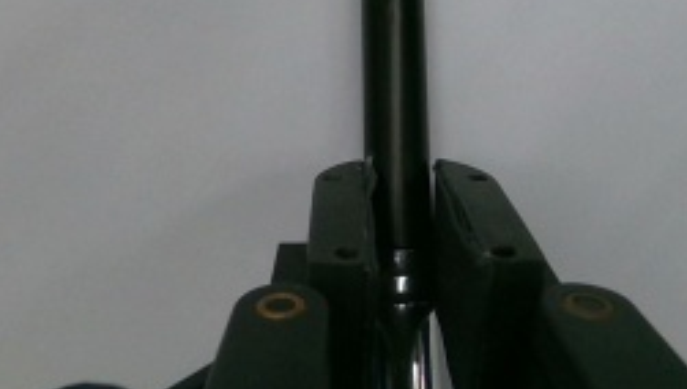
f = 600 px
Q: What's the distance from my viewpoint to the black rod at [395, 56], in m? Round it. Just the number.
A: 0.10
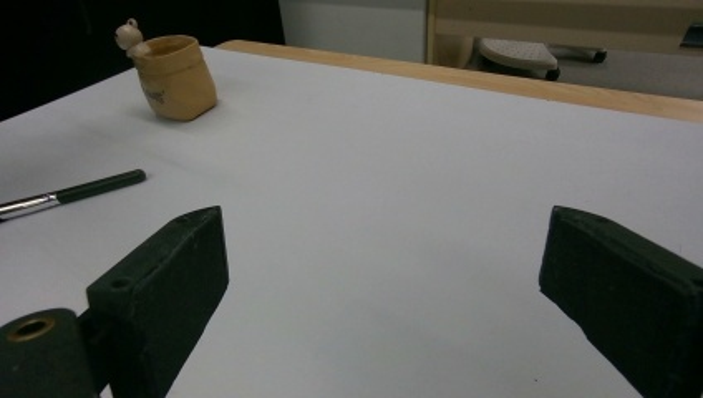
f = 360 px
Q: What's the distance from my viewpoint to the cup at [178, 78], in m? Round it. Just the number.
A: 0.39
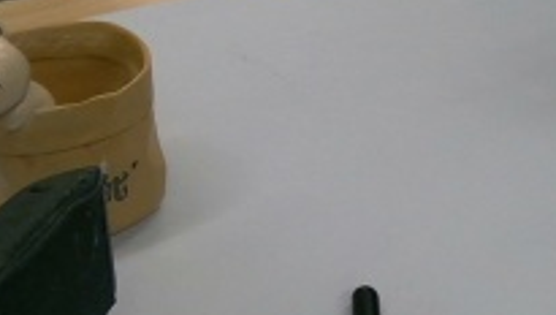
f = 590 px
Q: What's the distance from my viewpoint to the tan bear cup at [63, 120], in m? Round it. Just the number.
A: 0.22
